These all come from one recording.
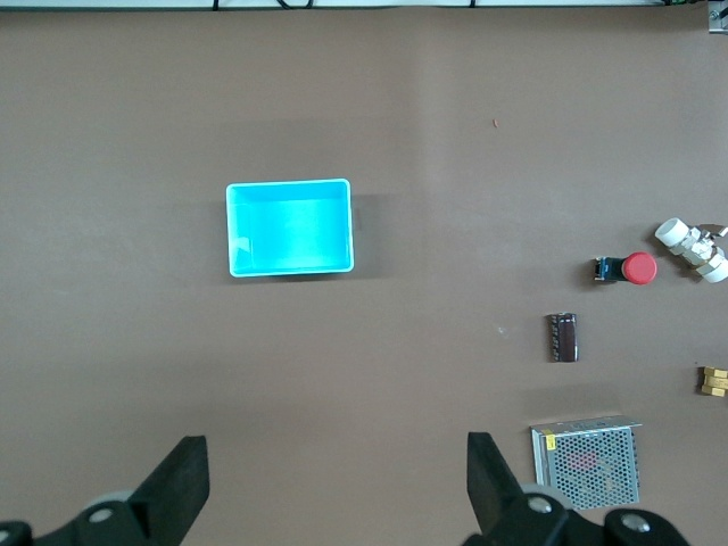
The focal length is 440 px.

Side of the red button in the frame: right.
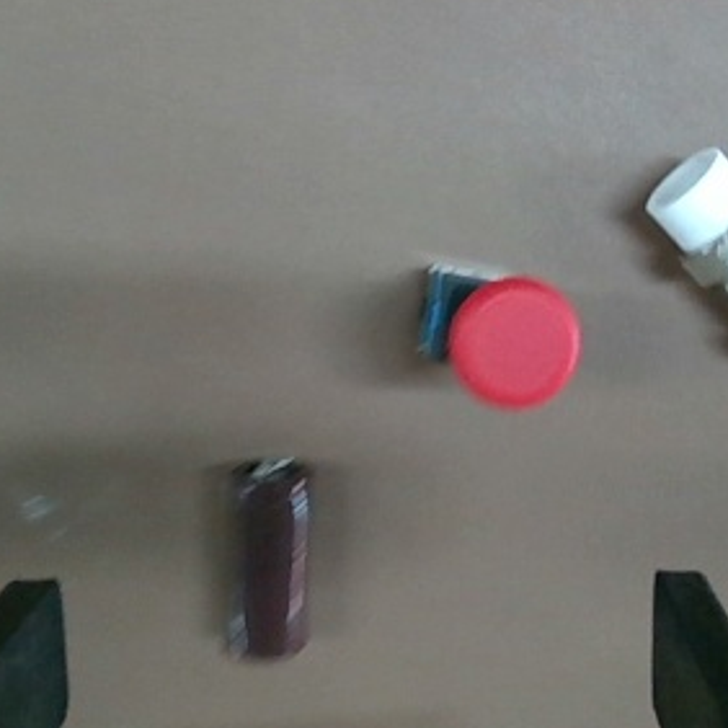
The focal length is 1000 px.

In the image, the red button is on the right.
